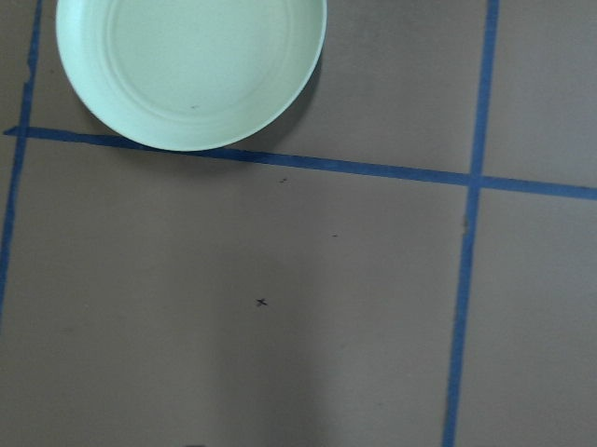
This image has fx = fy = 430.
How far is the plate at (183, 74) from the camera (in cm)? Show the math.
Physical size ≈ 20.4 cm
Edges: (67, 75), (310, 75)
Size in pixels = 310 - 67 = 243 px
Depth = focal length × physical size / size in pixels = 430 × 20.4 / 243 = 36.1 cm
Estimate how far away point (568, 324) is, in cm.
35.4
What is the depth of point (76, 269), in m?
0.39
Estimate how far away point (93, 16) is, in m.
0.38
